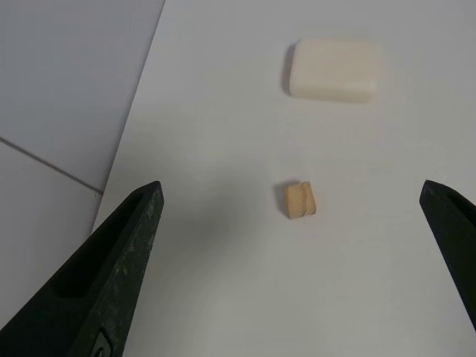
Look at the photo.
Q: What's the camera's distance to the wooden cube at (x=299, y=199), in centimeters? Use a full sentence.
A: The z-distance from the camera to the wooden cube at (x=299, y=199) is 31.2 centimeters.
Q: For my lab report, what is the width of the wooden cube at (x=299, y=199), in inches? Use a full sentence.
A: To fit around the wooden cube at (x=299, y=199), the fingers should spread 1.0 inches.
